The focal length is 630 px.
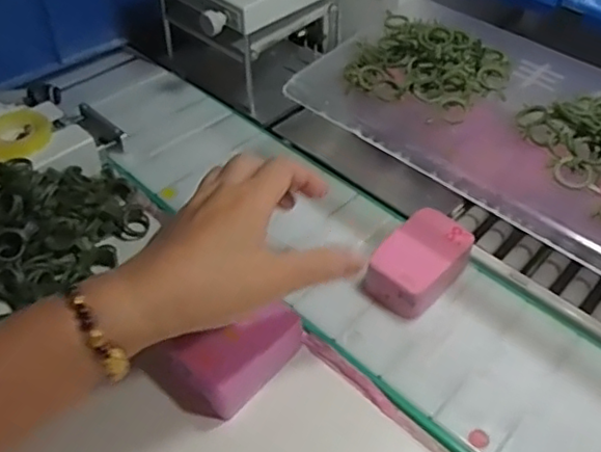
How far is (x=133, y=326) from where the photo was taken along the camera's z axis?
0.301 meters

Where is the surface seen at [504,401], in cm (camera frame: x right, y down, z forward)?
(12.2, 10.3, 38.0)

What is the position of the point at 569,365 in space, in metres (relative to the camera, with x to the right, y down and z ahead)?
(0.168, 0.086, 0.394)

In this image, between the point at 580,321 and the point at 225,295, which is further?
the point at 580,321

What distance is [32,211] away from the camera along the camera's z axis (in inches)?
18.00

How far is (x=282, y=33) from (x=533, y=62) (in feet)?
0.728

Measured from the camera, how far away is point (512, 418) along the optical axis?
1.226 ft

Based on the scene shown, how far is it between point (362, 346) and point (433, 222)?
99 millimetres

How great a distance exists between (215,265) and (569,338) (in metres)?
0.241

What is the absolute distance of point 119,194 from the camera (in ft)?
1.649

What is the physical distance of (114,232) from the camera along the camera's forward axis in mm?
472

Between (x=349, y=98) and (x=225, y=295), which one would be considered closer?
(x=225, y=295)

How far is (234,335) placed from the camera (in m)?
0.382

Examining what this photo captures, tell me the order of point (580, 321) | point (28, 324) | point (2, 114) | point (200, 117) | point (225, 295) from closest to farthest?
point (28, 324) → point (225, 295) → point (580, 321) → point (2, 114) → point (200, 117)

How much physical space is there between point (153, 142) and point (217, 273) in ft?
0.872

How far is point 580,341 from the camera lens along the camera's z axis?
406 mm

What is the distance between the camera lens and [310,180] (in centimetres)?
39.8

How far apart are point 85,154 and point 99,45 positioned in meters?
0.206

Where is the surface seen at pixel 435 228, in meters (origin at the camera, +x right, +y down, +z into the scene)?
(0.094, 0.001, 0.434)

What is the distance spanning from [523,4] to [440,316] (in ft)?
1.407

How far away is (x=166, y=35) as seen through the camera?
24.19 inches

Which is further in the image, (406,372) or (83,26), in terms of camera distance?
(83,26)

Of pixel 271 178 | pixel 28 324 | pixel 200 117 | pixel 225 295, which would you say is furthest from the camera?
pixel 200 117
